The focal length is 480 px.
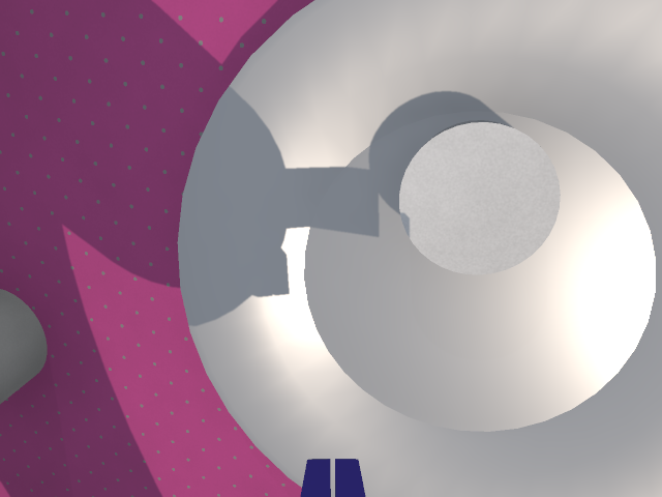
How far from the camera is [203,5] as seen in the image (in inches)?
6.56

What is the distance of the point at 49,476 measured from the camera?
0.253m

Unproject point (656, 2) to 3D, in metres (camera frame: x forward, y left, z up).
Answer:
(0.121, -0.081, 0.062)

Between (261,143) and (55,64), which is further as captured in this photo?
(55,64)

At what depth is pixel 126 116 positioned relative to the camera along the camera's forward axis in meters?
0.185

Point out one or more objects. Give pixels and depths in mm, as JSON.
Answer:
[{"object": "plate", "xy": [404, 328], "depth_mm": 176}, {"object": "cap", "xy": [479, 198], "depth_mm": 135}]

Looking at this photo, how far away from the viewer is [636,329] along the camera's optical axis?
0.511 feet

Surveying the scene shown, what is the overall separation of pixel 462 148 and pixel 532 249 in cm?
3.4

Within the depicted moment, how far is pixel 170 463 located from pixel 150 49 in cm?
18.2

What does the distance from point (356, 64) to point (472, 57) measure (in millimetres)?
34

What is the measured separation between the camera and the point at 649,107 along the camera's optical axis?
13.3 centimetres

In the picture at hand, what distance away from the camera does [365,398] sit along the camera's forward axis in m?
0.187

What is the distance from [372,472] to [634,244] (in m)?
0.122

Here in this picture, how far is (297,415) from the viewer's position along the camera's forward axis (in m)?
0.187

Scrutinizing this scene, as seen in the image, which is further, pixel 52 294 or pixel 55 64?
pixel 52 294

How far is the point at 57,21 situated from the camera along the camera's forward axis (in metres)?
0.182

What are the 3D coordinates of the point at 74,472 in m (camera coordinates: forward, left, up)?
(0.247, 0.131, -0.114)

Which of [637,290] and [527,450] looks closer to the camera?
[637,290]
